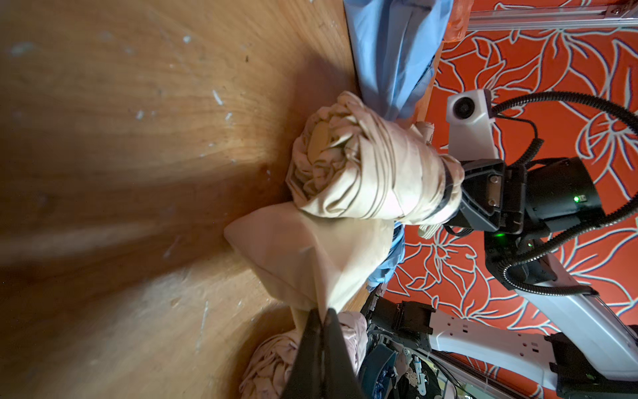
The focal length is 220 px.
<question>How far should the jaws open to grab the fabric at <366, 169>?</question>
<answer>Width-wise, the fabric at <366, 169> comes in at 0.057 meters.</answer>
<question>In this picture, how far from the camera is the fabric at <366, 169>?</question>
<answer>In camera coordinates, the fabric at <366, 169> has a depth of 0.109 meters.</answer>
